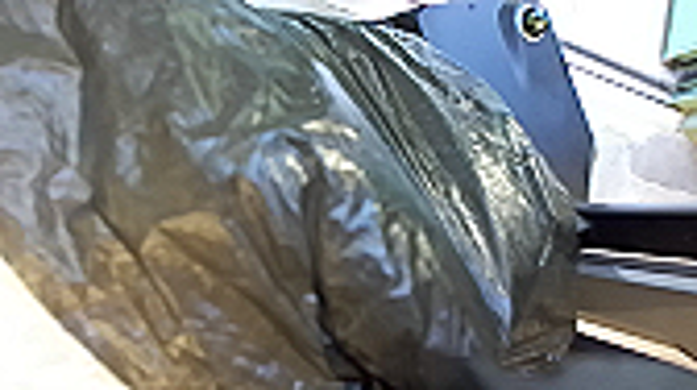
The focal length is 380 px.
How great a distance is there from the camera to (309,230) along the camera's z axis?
0.130m

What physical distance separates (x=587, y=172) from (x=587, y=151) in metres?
0.033

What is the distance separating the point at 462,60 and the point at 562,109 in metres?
0.181

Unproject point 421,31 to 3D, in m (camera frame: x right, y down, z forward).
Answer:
(0.099, -0.224, 0.513)

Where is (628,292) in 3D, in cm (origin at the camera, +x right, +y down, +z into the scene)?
(13.6, 4.7, 18.3)

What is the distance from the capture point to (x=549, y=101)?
0.570m

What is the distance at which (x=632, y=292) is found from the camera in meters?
0.182

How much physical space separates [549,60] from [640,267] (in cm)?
48.1

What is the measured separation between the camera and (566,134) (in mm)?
579

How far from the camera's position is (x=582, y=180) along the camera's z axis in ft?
1.952

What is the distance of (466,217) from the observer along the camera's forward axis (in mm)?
142

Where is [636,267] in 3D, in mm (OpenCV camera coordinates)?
(143, 36, 186)

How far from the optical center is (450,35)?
53.6 cm

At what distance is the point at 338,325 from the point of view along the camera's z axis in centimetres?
13.2

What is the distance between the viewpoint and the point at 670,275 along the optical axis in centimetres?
17.4
